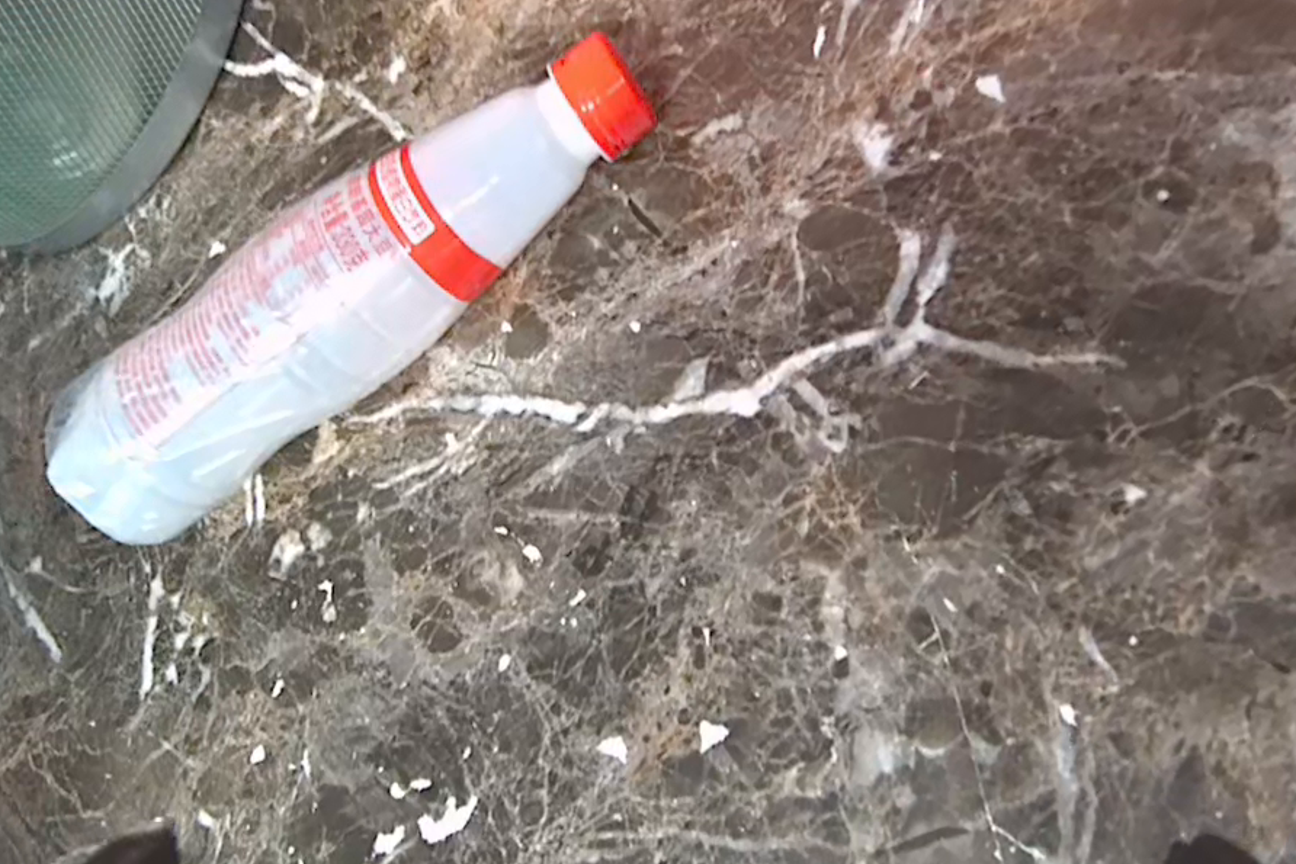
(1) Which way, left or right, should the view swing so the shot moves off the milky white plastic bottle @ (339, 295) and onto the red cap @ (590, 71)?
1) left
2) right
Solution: 2
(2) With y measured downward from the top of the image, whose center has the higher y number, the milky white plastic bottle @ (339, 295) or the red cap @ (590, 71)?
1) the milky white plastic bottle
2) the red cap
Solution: 1
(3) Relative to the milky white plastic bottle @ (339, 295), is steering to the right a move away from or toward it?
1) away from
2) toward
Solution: 1
